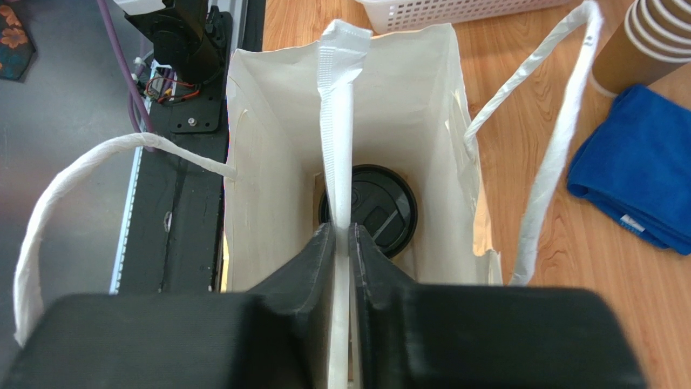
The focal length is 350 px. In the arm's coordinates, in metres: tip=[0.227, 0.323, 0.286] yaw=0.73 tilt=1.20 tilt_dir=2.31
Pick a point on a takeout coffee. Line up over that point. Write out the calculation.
Takeout coffee: at (369, 209)
Where the gripper would land: (352, 279)
Error right in the picture ≈ 0.020 m
Error up in the picture ≈ 0.053 m
Picture right, in the arm's axes = (cos(yaw), sin(yaw)) = (cos(0.73), sin(0.73)) = (0.745, 0.667)
Picture up, in the arm's axes = (-sin(yaw), cos(yaw)) = (-0.667, 0.745)
Move = error right · picture right + error up · picture up = 0.020 · (0.745, 0.667) + 0.053 · (-0.667, 0.745) = (-0.020, 0.053) m
Goal = tip + move = (0.227, 0.323) + (-0.020, 0.053) = (0.207, 0.376) m
Distance to move = √((-0.020)² + 0.053²) = 0.057 m
Already lined up (within 0.02 m)? 0.057 ≥ 0.02, so no
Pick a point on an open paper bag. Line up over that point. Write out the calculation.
Open paper bag: at (276, 161)
Where the gripper would land: (352, 279)
Error right in the picture ≈ -0.051 m
Error up in the picture ≈ 0.073 m
Picture right, in the arm's axes = (cos(yaw), sin(yaw)) = (cos(0.73), sin(0.73)) = (0.745, 0.667)
Picture up, in the arm's axes = (-sin(yaw), cos(yaw)) = (-0.667, 0.745)
Move = error right · picture right + error up · picture up = -0.051 · (0.745, 0.667) + 0.073 · (-0.667, 0.745) = (-0.087, 0.020) m
Goal = tip + move = (0.227, 0.323) + (-0.087, 0.020) = (0.140, 0.343) m
Distance to move = √((-0.087)² + 0.020²) = 0.089 m
Already lined up (within 0.02 m)? 0.089 ≥ 0.02, so no
